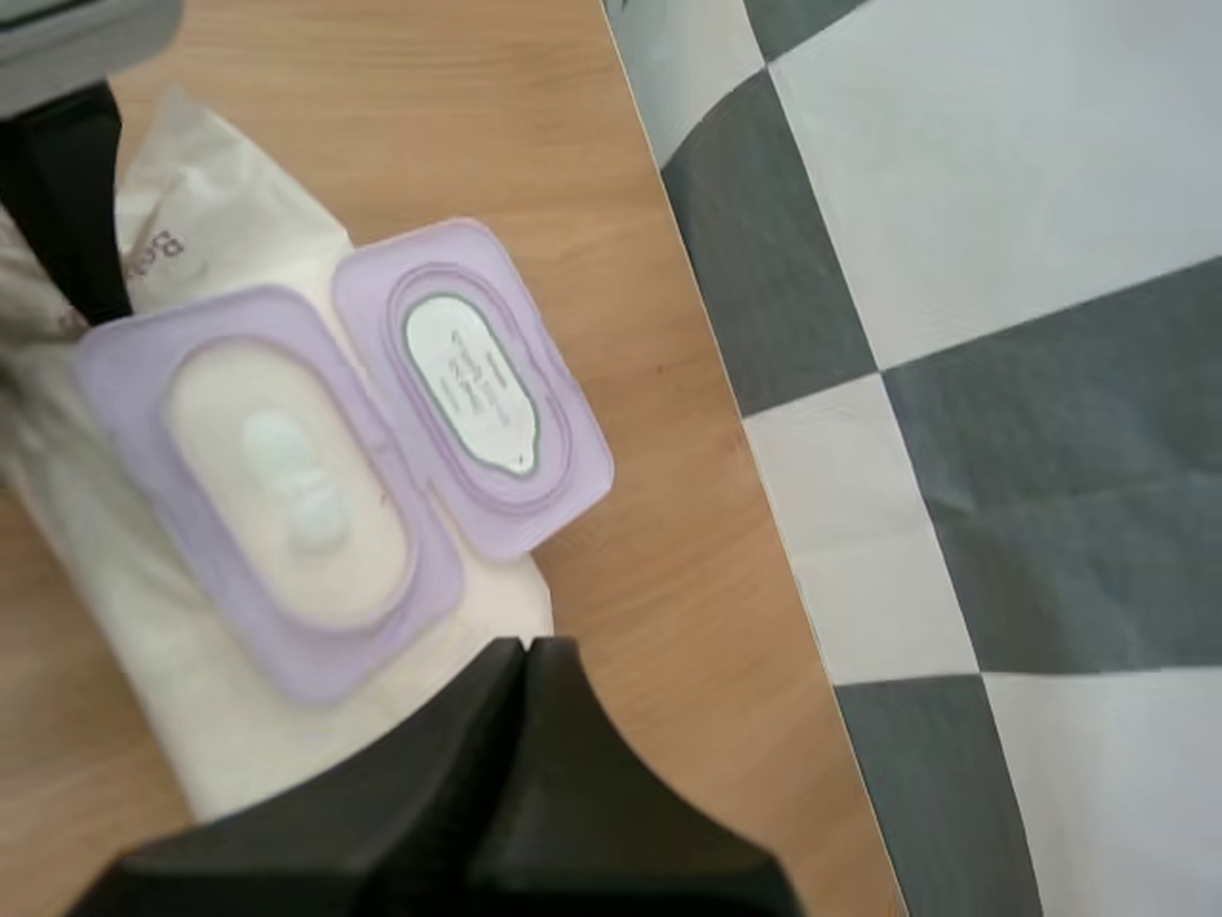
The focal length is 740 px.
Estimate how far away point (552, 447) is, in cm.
26.5
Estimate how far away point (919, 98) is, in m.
0.32
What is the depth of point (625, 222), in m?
0.39
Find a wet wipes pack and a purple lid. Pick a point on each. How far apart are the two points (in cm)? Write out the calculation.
Wet wipes pack: pixel (440, 314), depth ≈ 24.7 cm
Purple lid: pixel (128, 362), depth ≈ 18.4 cm
Offset across the image ≈ 6.8 cm
Depth offset = 24.7 − 18.4 = 6.3 cm
Distance = √(offset across the image² + depth offset²) = √(6.8² + 6.3²) = 9.3 cm
